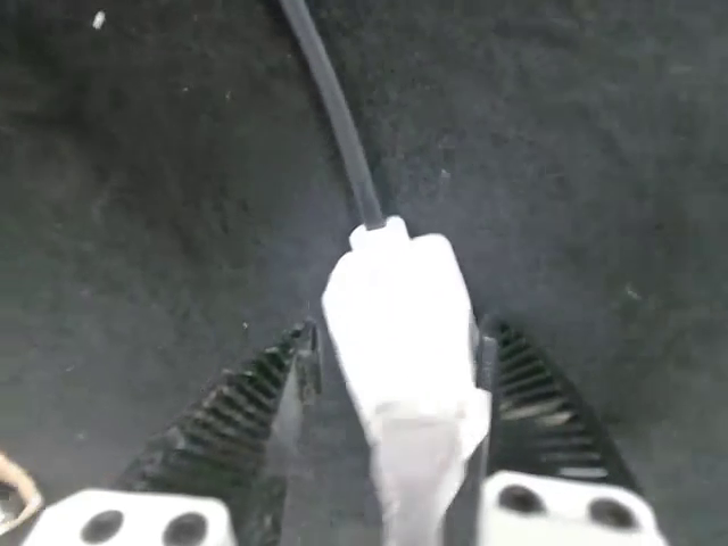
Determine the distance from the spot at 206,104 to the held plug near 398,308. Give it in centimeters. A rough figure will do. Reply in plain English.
Between the spot at 206,104 and the held plug near 398,308, the distance is 6 centimeters.
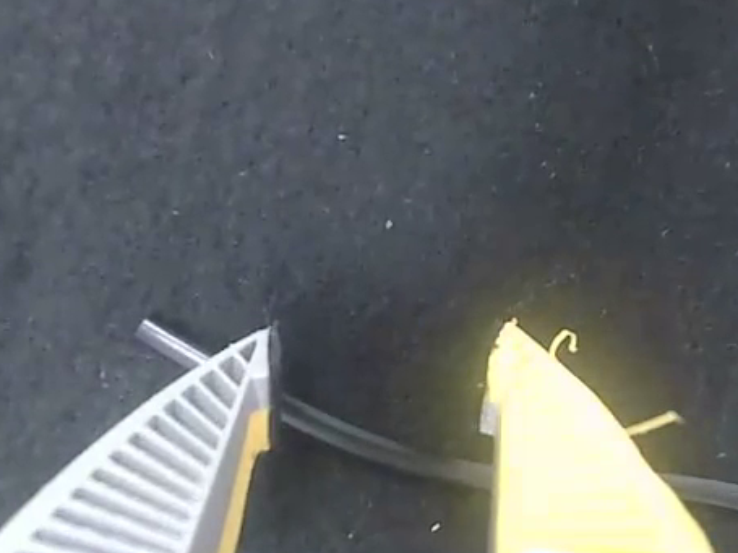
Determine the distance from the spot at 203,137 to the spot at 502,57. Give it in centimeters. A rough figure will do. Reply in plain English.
Between the spot at 203,137 and the spot at 502,57, the distance is 6 centimeters.
